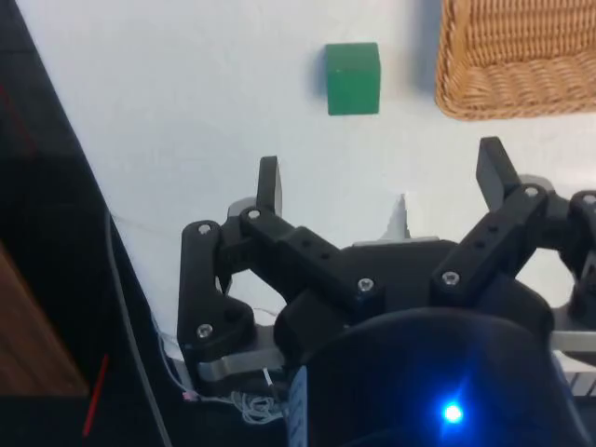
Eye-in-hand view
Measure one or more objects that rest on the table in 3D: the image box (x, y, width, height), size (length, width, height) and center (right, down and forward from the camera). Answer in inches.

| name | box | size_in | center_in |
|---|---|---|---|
| green cube | [326, 43, 55, 72] | [2.0, 1.9, 1.9] | [2.1, -5.6, 21.9] |

